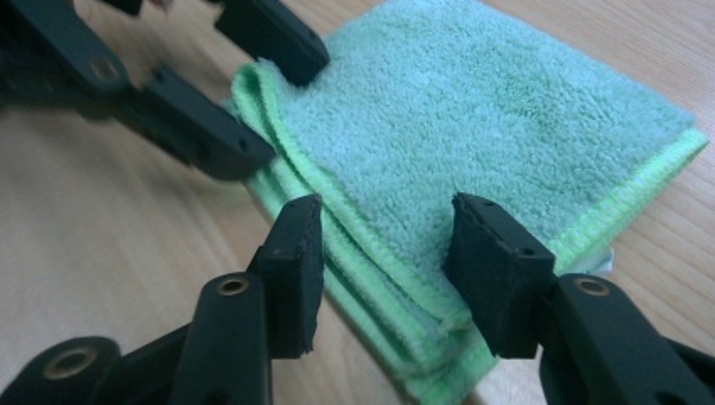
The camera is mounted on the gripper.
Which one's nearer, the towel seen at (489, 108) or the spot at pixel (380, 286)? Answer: spot at pixel (380, 286)
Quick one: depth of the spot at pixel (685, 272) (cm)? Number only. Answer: 11.5
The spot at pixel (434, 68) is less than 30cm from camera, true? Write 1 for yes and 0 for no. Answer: 1
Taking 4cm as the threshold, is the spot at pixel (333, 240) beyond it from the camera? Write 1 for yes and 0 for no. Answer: 1
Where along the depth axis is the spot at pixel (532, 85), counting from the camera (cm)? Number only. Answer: 11.6
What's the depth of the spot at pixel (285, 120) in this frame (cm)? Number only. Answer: 12.3
